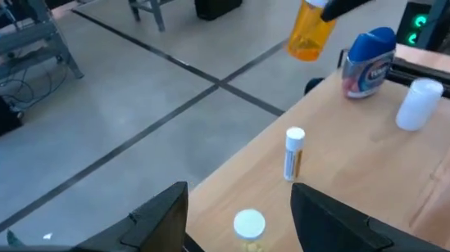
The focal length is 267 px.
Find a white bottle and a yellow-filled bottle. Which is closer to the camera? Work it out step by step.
White bottle: at (418, 104), depth ~ 31.6 cm
Yellow-filled bottle: at (249, 234), depth ~ 21.6 cm
Comparison: 21.6 < 31.6
Answer: yellow-filled bottle
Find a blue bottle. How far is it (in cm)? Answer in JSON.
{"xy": [368, 62], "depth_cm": 35.7}
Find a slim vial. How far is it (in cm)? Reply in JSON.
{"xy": [293, 153], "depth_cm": 28.1}
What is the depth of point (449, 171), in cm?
46.3
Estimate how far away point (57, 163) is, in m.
1.823
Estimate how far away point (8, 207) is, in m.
1.625
